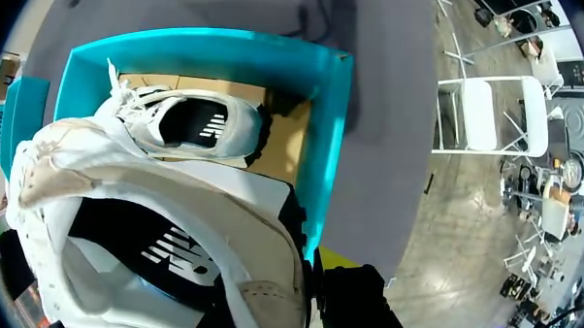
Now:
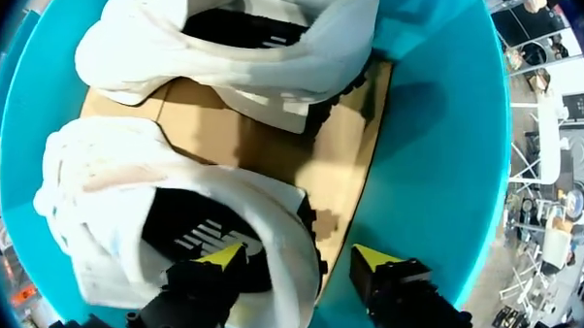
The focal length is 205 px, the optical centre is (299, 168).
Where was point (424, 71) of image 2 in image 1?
[317, 117]
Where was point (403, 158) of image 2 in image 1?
[303, 181]
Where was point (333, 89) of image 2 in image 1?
[248, 153]
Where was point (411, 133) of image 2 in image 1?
[307, 165]
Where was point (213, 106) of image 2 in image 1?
hidden
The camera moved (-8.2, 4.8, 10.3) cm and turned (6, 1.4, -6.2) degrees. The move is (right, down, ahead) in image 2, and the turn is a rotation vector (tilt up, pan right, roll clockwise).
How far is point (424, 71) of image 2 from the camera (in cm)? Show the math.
Match in image 1: (317, 117)
Lens distortion: too large to triangulate
Depth ≈ 13.2 cm
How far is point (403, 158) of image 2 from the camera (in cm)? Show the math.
Match in image 1: (303, 181)
Lens distortion: too large to triangulate
Depth ≈ 14.1 cm
